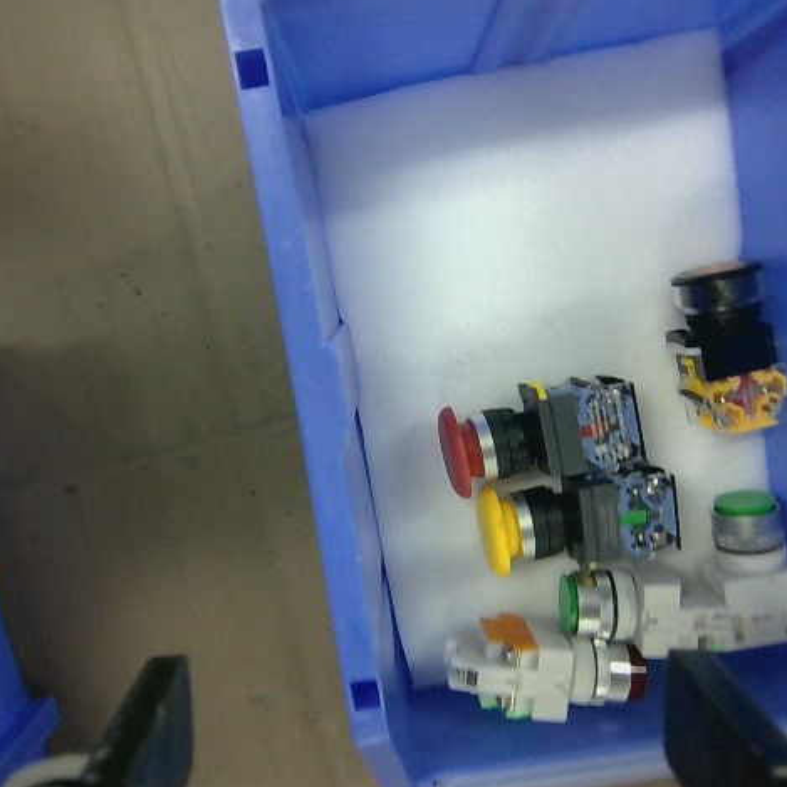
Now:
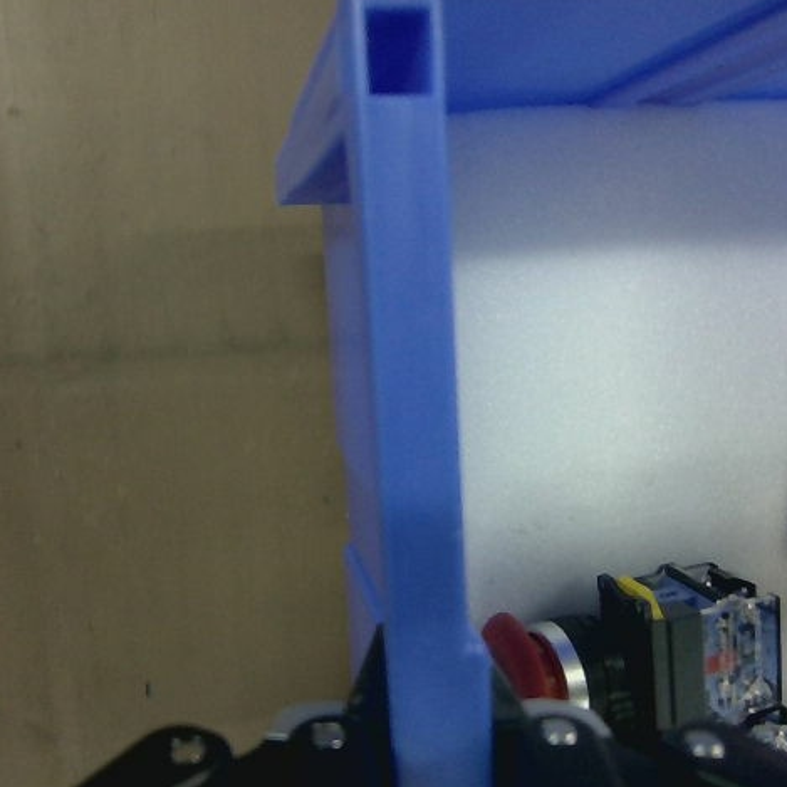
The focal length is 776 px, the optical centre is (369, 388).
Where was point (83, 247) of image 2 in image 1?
[273, 344]
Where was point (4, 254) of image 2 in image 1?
[219, 360]
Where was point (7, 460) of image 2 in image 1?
[247, 511]
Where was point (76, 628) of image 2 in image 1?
[317, 632]
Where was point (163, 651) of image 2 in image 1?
hidden
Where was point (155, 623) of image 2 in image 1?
hidden
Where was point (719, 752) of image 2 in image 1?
on the gripper
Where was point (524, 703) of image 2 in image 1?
on the gripper
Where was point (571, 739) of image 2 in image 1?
on the gripper
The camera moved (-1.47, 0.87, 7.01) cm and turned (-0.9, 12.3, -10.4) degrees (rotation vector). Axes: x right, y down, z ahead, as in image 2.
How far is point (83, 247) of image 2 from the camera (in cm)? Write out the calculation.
In image 1: (273, 344)
Lens distortion: small
With the camera's turn undone = (273, 344) rotated by (0.9, -12.3, 10.4) degrees = (109, 296)
Disparity in y = 296 - 247 = 49 px
Pixels from centre = 296 - 388 = -92 px
Depth = (focal length · move down - pixels from centre · move ahead) / disparity = (776 · 0.87 - (-92) · 7.01) / 49 = (675.12 - (-644.92)) / 49 = 1320.04 / 49 = 26.9 cm
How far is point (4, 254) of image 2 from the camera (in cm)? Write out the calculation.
In image 1: (219, 360)
Lens distortion: small
With the camera's turn undone = (219, 360) rotated by (0.9, -12.3, 10.4) degrees = (46, 301)
Disparity in y = 301 - 254 = 47 px
Pixels from centre = 301 - 388 = -87 px
Depth = (focal length · move down - pixels from centre · move ahead) / disparity = (776 · 0.87 - (-87) · 7.01) / 47 = (675.12 - (-609.87)) / 47 = 1284.99 / 47 = 27.3 cm
